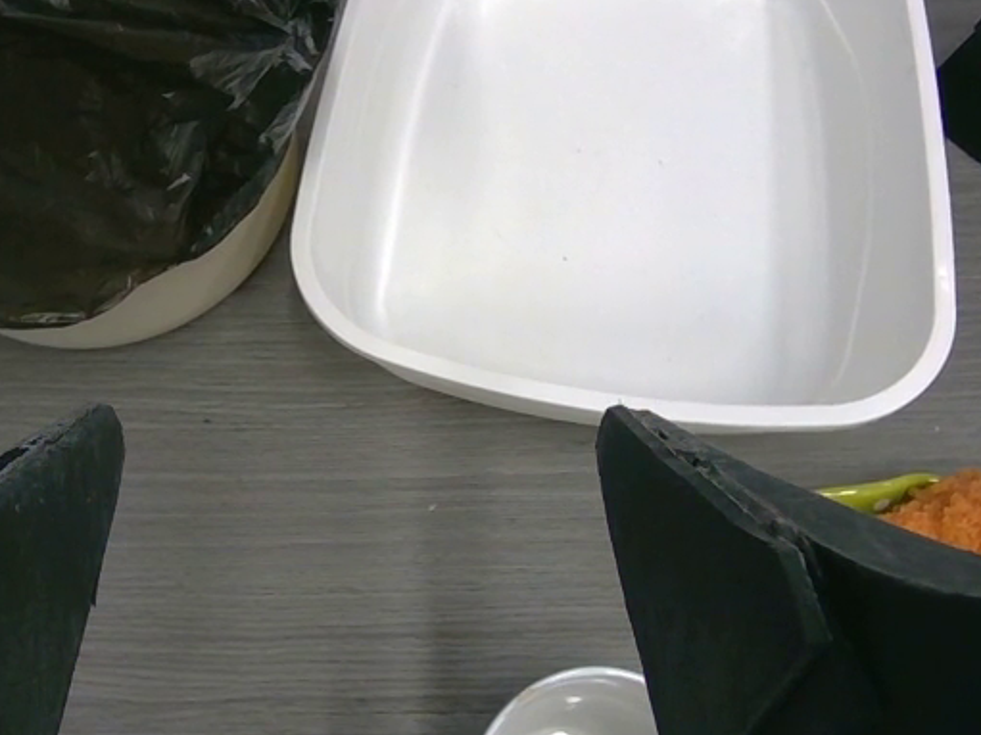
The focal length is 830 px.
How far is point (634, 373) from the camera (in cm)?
40.5
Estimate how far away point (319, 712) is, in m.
0.35
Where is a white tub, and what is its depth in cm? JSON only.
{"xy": [649, 189], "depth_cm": 45.2}
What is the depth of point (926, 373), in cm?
31.5
